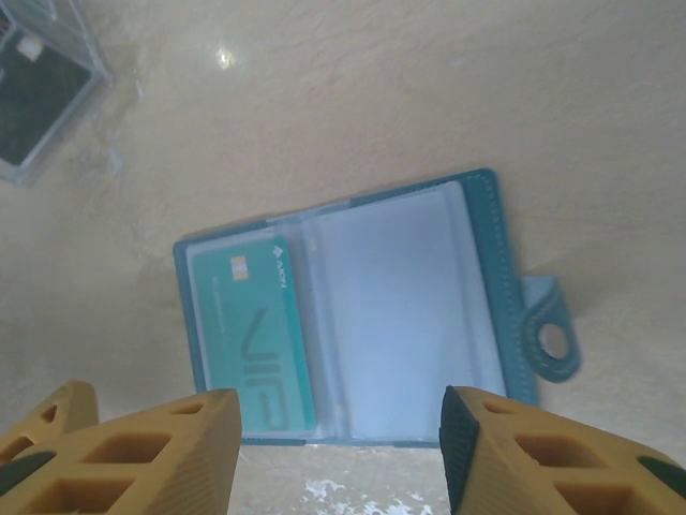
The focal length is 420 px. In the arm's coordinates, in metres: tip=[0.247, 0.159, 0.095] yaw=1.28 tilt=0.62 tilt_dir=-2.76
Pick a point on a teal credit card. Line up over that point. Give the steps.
Teal credit card: pixel (243, 289)
Spot straight below the gripper: (425, 343)
Error right in the image ~ -0.085 m
Error up in the image ~ 0.018 m
Image right, in the arm's axes = (cos(yaw), sin(yaw)) = (cos(1.28), sin(1.28)) = (0.287, 0.958)
Image up, in the arm's axes = (-sin(yaw), cos(yaw)) = (-0.958, 0.287)
Move = error right * image right + error up * image up = -0.085 * (0.287, 0.958) + 0.018 * (-0.958, 0.287) = (-0.042, -0.076) m
Goal = tip + move = (0.247, 0.159) + (-0.042, -0.076) = (0.205, 0.083) m
Length of the move = sqrt((-0.042)**2 + (-0.076)**2) = 0.087 m
Lined up already (within 0.02 m)? 0.087 >= 0.02, so no
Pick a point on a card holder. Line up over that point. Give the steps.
Card holder: pixel (341, 311)
Spot straight below the gripper: (425, 343)
Error right in the image ~ -0.035 m
Error up in the image ~ 0.010 m
Image right, in the arm's axes = (cos(yaw), sin(yaw)) = (cos(1.28), sin(1.28)) = (0.287, 0.958)
Image up, in the arm's axes = (-sin(yaw), cos(yaw)) = (-0.958, 0.287)
Move = error right * image right + error up * image up = -0.035 * (0.287, 0.958) + 0.010 * (-0.958, 0.287) = (-0.020, -0.031) m
Goal = tip + move = (0.247, 0.159) + (-0.020, -0.031) = (0.227, 0.128) m
Length of the move = sqrt((-0.020)**2 + (-0.031)**2) = 0.037 m
Lined up already (within 0.02 m)? 0.037 >= 0.02, so no
